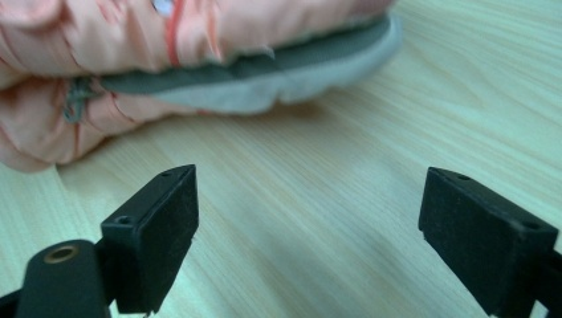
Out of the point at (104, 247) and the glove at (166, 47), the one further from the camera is the glove at (166, 47).
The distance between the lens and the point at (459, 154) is 13.9 cm.
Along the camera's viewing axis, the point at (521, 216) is 6.4 cm out.
